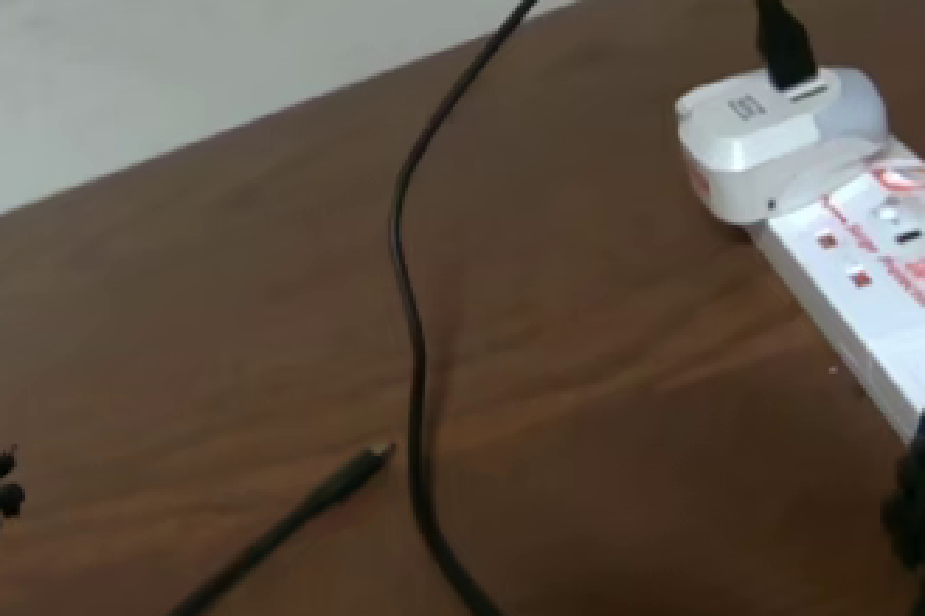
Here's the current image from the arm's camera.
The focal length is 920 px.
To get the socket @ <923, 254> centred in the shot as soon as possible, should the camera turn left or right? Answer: Right.
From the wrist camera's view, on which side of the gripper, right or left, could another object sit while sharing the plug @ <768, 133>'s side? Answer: Right.
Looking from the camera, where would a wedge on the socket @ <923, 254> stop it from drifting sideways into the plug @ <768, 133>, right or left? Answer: Left.
